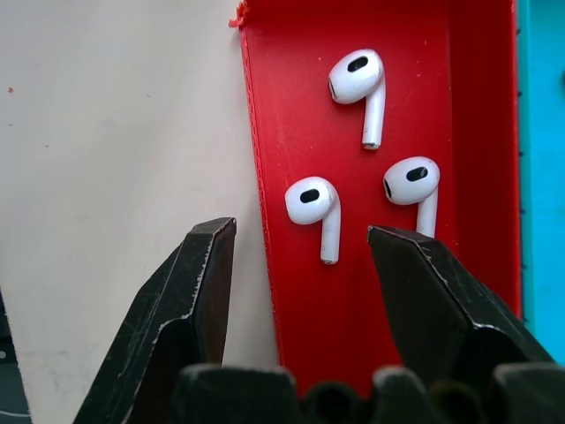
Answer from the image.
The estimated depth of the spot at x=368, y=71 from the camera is 10.6 cm.
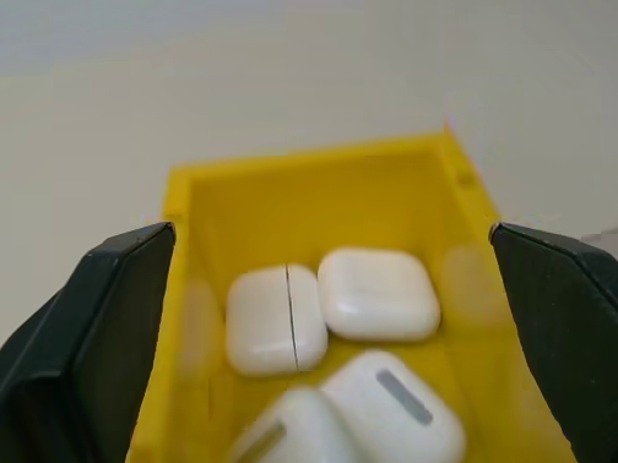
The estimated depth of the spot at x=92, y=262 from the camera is 7.3 cm.
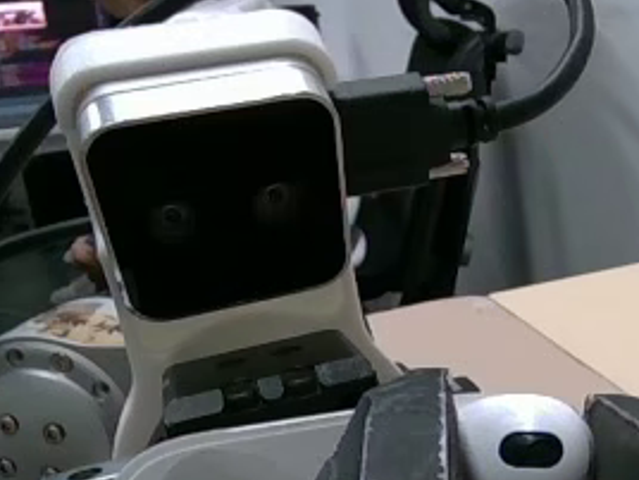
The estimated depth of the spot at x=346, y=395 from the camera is 16.5 cm.
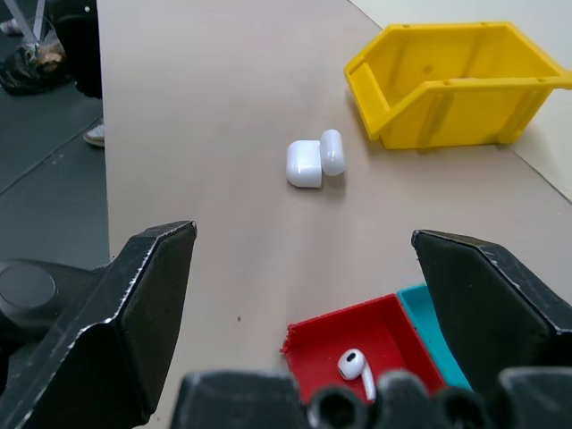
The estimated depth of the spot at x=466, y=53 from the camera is 36.8 cm.
